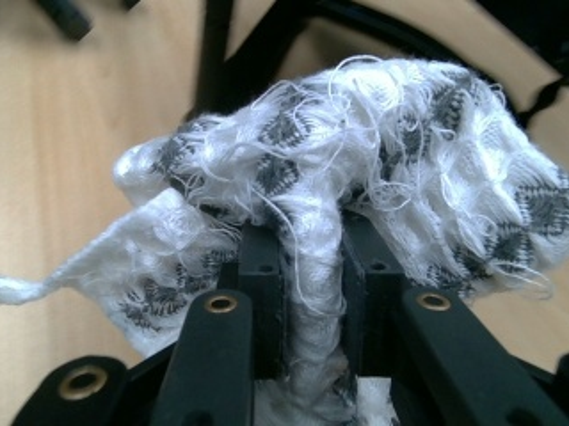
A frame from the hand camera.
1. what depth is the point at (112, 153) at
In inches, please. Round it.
9 inches.
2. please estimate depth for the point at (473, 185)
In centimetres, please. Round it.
10 centimetres.
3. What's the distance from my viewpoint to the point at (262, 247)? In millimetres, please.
85 millimetres.
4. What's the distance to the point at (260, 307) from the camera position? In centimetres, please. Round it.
8 centimetres.
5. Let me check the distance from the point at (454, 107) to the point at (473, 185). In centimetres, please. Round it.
2 centimetres.
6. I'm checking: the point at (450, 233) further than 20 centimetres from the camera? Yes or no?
No.
